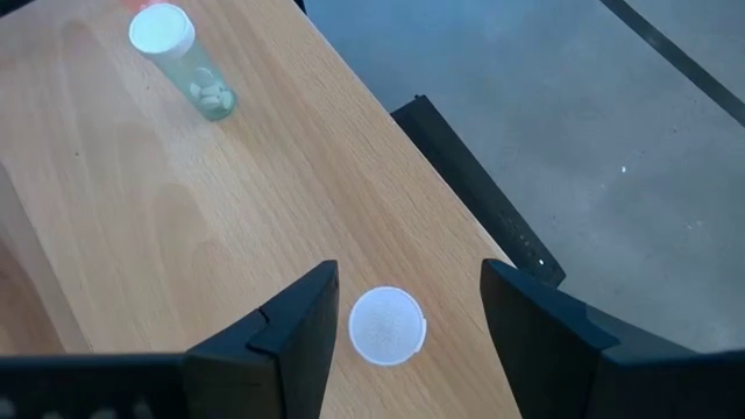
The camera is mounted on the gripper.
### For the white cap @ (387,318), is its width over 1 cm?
Yep.

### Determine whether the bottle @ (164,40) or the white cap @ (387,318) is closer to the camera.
Between the bottle @ (164,40) and the white cap @ (387,318), the one that comes first in depth is the white cap.

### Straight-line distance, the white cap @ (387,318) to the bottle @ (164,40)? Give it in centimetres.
Measured in 3D, the distance from the white cap @ (387,318) to the bottle @ (164,40) is 15.0 cm.

